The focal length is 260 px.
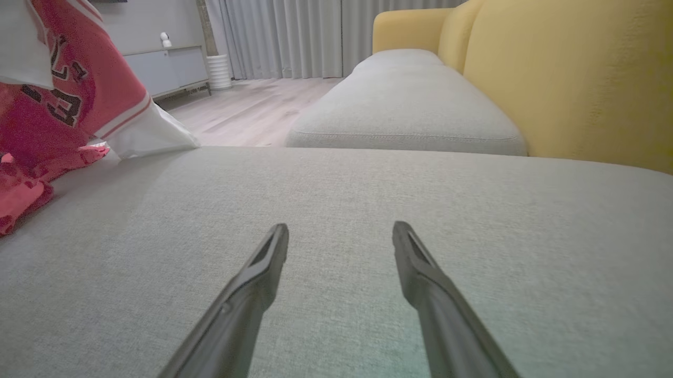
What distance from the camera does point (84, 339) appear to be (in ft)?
0.522

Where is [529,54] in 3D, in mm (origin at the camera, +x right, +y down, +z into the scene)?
(473, -384, 617)

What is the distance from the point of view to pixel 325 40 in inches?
132.52

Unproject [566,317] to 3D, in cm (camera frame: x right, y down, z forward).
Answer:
(13.9, 6.5, 15.2)

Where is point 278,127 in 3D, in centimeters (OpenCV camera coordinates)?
(-39.5, -56.2, 176.5)

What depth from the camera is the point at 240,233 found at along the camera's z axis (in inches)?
8.87

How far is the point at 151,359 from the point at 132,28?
130.15 inches

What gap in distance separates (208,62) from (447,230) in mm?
3553

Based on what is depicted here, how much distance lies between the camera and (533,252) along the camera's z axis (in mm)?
194

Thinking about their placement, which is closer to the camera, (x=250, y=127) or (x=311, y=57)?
(x=250, y=127)

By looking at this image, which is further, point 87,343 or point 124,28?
point 124,28

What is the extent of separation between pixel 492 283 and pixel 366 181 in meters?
0.160

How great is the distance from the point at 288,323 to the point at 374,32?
2.969 m

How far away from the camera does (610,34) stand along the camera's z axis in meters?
0.377

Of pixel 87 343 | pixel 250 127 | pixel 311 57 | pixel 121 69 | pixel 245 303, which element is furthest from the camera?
pixel 311 57

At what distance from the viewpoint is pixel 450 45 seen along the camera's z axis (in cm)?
160.3

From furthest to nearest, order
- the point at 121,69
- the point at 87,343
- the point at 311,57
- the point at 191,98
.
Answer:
1. the point at 311,57
2. the point at 191,98
3. the point at 121,69
4. the point at 87,343

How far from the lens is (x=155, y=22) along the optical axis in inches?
98.93

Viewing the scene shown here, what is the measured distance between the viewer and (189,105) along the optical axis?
2.553 meters

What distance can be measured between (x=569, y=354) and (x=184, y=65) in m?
3.232

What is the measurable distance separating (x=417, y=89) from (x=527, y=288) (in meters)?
0.752

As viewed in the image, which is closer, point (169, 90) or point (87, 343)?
point (87, 343)

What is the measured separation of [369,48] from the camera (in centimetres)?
330.8
